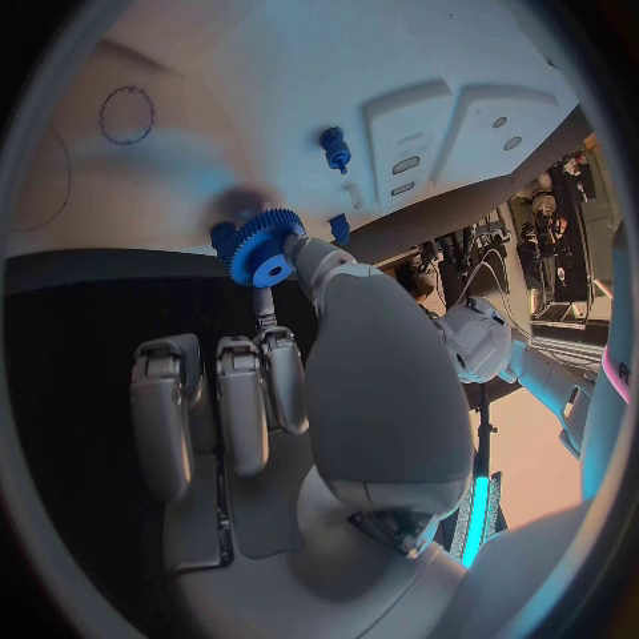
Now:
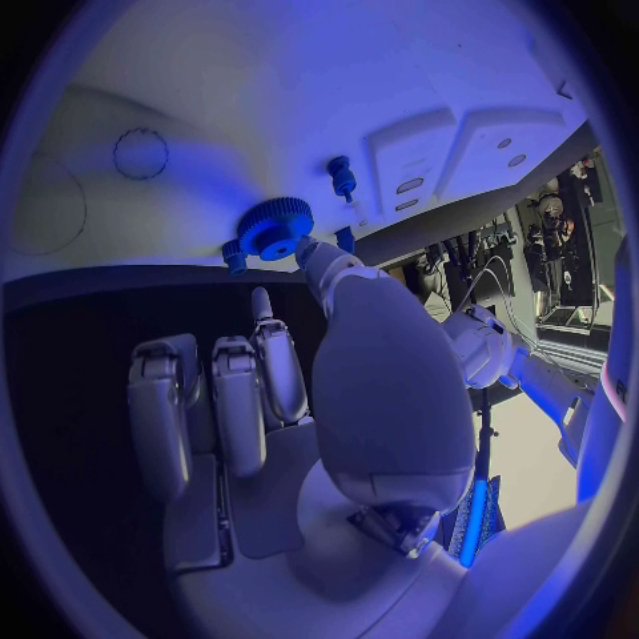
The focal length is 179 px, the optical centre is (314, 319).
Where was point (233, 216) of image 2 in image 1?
[220, 192]
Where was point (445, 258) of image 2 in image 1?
[439, 258]
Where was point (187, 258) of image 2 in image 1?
[173, 243]
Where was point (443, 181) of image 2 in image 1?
[440, 164]
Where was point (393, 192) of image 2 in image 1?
[389, 172]
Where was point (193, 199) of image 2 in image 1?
[179, 169]
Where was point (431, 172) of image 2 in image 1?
[428, 150]
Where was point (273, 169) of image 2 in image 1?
[263, 138]
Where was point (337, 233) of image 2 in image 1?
[331, 221]
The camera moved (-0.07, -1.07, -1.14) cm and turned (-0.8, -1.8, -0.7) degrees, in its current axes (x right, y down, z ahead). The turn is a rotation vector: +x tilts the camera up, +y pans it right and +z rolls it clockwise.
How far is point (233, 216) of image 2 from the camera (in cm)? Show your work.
Same point in image 1: (220, 192)
Lens distortion: too large to triangulate
Estimated depth: about 10.9 cm
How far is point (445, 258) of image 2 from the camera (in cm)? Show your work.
Same point in image 1: (439, 258)
Lens distortion: too large to triangulate
Estimated depth: about 106.8 cm
